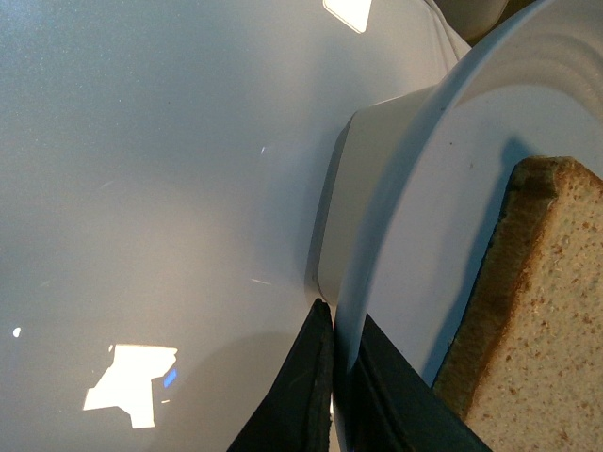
[request] i need the depth for the spot at <430, 124>
[a] 3 in
[b] 12 in
[c] 6 in
[reply] a
[request] What is the direct line distance between the bread at <537, 320> and the spot at <114, 172>?
[a] 24 in
[b] 12 in
[reply] b
[request] I'd like the distance from the camera to the bread at <537, 320>.
[a] 5 in
[b] 3 in
[c] 8 in
[d] 11 in
[reply] a
[request] Between the spot at <459, 217> and the spot at <343, 34>, how far is it?
[a] 16 in
[b] 8 in
[c] 4 in
[d] 33 in
[reply] a
[request] If I'm looking through this camera, how far away is the spot at <150, 272>?
[a] 25 in
[b] 13 in
[reply] b
